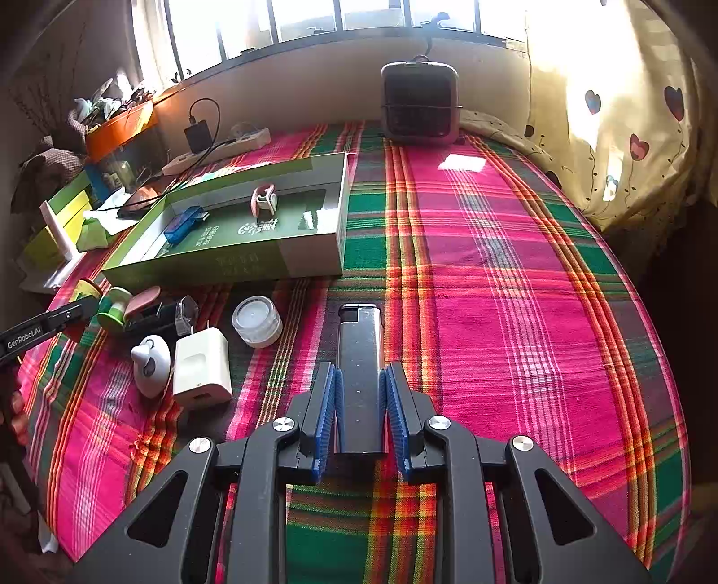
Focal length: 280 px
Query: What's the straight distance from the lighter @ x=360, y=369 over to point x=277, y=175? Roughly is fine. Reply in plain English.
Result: 0.24 m
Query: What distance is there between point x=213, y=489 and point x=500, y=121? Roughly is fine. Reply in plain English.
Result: Roughly 0.65 m.
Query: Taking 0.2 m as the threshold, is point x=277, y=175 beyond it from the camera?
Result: Yep.
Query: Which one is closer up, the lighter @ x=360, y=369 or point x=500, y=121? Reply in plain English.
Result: Should be the lighter @ x=360, y=369.
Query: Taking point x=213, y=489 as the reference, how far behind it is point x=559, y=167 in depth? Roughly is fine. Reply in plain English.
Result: My estimate is 0.30 m.
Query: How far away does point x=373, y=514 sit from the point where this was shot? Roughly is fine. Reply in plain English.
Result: 0.09 m from the camera.
